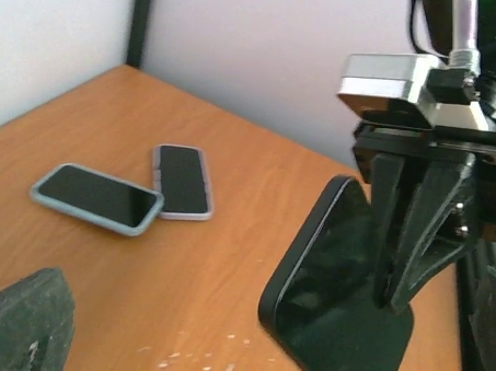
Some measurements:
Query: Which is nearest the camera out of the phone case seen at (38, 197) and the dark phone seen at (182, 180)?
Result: the phone case
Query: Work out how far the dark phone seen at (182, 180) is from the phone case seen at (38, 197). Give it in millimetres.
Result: 189 millimetres
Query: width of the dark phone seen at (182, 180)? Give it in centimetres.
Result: 7.8 centimetres
